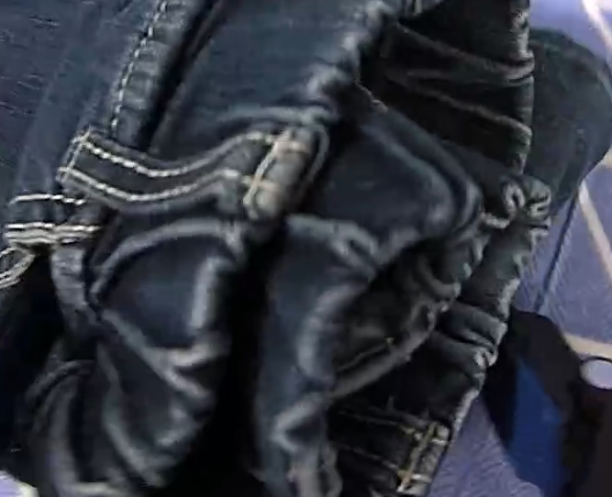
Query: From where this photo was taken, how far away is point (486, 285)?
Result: 9.8 centimeters
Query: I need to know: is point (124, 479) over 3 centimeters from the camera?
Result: yes
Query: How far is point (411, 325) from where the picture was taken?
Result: 8.9 centimeters
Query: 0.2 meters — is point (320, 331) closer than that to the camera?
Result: yes
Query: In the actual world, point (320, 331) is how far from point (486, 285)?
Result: 3.9 centimeters
